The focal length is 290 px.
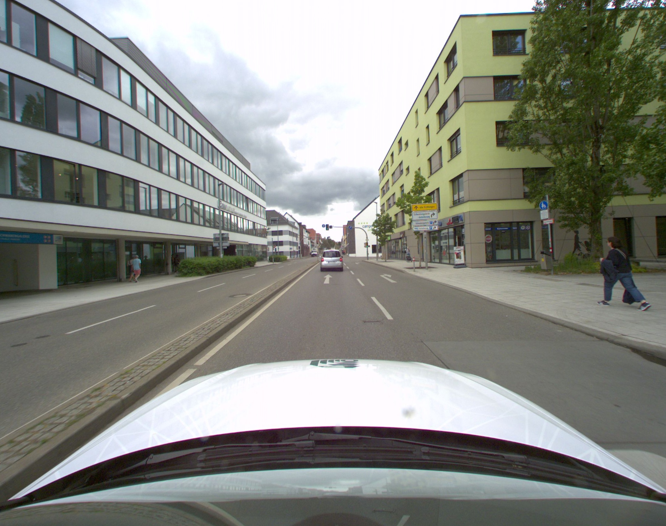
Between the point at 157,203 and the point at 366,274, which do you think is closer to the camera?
the point at 366,274

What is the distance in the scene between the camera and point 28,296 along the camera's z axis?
42.0 feet

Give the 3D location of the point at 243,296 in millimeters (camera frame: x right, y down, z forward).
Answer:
(-3184, 1141, 10459)

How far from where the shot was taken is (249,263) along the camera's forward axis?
115ft

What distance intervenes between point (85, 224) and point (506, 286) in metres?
21.8

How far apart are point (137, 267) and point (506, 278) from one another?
20.9m

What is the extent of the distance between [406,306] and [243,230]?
40.2m

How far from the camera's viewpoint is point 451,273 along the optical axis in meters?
18.6

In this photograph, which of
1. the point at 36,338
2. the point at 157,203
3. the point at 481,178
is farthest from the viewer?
the point at 157,203

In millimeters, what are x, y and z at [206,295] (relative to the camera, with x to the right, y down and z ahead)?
(-4823, 1199, 11238)

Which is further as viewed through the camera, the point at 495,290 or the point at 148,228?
the point at 148,228

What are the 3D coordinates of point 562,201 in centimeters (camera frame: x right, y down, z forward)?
(1058, -283, 1358)

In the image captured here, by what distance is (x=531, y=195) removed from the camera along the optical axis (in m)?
16.9

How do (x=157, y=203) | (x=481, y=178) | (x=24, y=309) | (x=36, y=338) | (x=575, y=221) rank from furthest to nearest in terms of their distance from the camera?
(x=157, y=203) → (x=481, y=178) → (x=575, y=221) → (x=24, y=309) → (x=36, y=338)

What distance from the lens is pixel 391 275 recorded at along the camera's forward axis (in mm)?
18159

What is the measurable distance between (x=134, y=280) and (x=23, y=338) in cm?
1368

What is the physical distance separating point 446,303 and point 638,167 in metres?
6.78

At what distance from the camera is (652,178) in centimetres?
802

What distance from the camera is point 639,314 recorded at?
247 inches

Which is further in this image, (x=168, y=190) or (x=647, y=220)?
(x=168, y=190)

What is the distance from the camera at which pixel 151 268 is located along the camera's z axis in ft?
100

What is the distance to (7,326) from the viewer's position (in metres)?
7.38

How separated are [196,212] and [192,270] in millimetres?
10319
